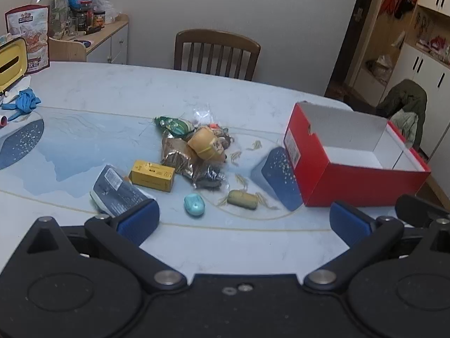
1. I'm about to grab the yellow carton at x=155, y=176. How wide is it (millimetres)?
~41 millimetres
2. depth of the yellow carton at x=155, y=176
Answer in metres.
~0.408 metres
